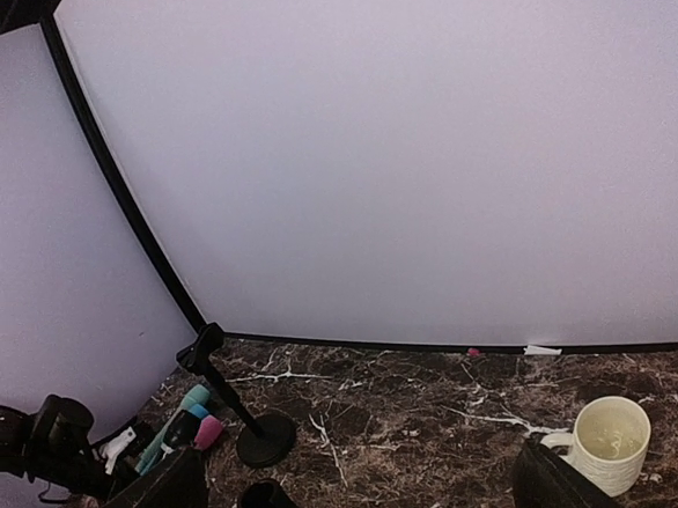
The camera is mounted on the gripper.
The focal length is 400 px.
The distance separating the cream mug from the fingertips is 447 mm.
